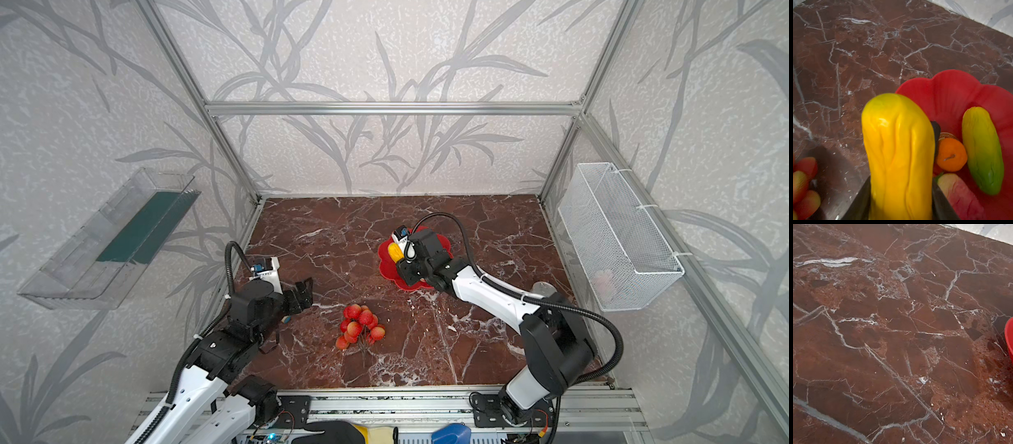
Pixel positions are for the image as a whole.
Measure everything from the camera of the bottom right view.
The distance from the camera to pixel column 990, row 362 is 38.3 centimeters.
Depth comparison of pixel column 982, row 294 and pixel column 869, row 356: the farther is pixel column 982, row 294.
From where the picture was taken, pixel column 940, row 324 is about 39.4 centimeters away.
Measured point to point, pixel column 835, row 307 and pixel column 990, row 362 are 24.7 centimeters apart.
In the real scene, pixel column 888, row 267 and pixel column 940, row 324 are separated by 13.1 centimeters, point to point.
